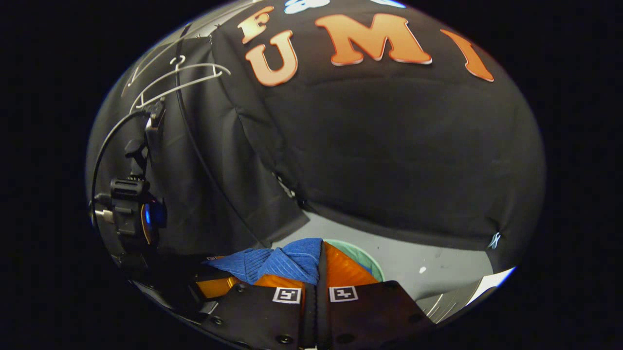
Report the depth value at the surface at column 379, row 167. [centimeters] Its depth is about 69.2 cm.
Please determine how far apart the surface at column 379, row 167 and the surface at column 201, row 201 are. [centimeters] Straight line: 102.6 cm.
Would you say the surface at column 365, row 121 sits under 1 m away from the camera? yes
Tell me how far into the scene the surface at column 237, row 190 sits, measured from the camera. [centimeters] Approximately 98.1 cm.
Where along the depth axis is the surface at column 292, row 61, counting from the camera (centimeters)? 50.2 cm, roughly.
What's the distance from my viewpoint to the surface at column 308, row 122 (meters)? Roughly 0.722 m from the viewpoint.
